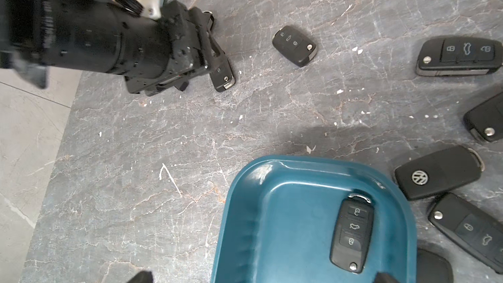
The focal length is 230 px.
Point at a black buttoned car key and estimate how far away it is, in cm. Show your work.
Pixel: (353, 228)
Endpoints: (335, 229), (370, 236)
Span in pixels = √((370 − 335)² + (236 − 229)²) = 36 px
Real span ≈ 3.3 cm
Depth = focal length × real span ÷ span in pixels = 230 × 3.3 ÷ 36 = 21.1 cm
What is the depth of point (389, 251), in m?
0.211
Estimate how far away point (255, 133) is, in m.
0.311
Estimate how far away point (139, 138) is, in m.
0.412
